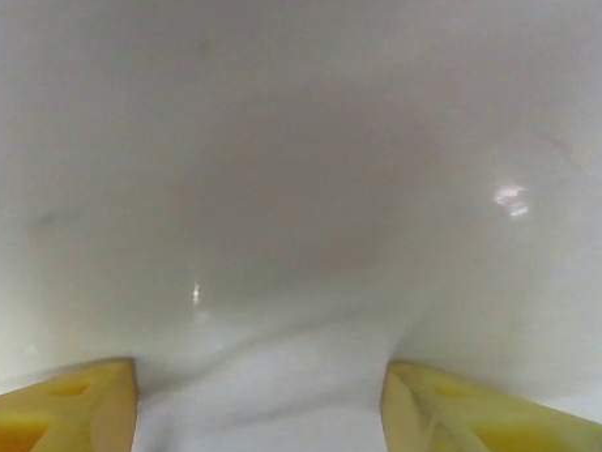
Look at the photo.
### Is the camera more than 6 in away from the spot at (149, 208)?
nope

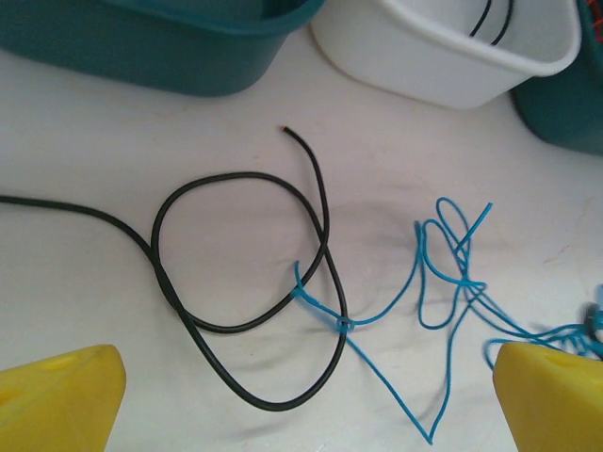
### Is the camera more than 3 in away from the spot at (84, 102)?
yep

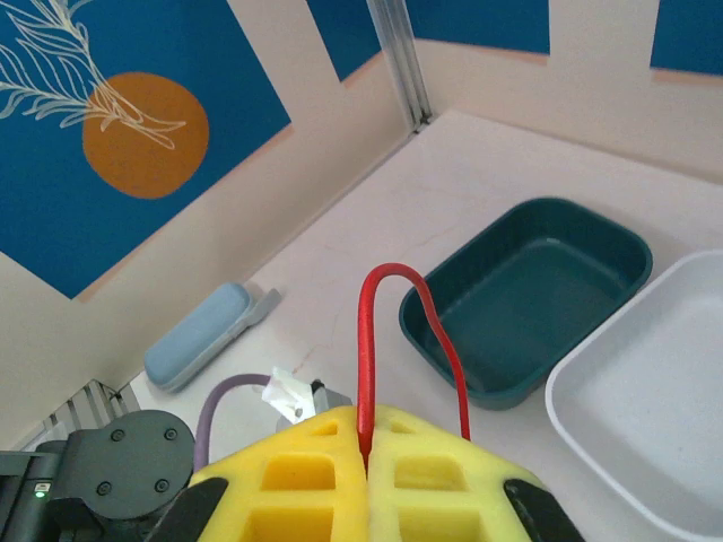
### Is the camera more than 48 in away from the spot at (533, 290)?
nope

